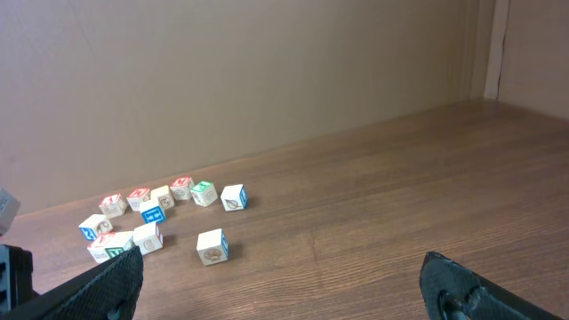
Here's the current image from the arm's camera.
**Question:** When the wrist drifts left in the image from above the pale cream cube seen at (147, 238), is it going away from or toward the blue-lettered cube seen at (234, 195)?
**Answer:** Away from.

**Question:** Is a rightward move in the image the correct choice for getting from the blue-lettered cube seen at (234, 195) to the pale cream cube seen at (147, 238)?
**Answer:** No.

